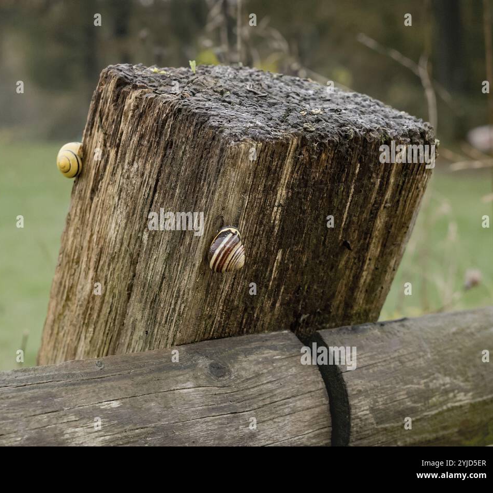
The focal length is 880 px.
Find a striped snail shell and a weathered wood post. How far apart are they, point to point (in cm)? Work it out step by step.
Striped snail shell: pixel (226, 251), depth ≈ 37.0 cm
Weathered wood post: pixel (243, 185), depth ≈ 37.2 cm
Difference across the image ≈ 2.8 cm
Depth difference = 37.2 - 37.0 = 0.2 cm
Straight-line distance = √(difference across the image² + depth difference²) = √(2.8² + 0.2²) = 2.8 cm
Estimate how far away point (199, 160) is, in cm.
37.5
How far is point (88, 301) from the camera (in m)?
0.439
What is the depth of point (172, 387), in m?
0.373
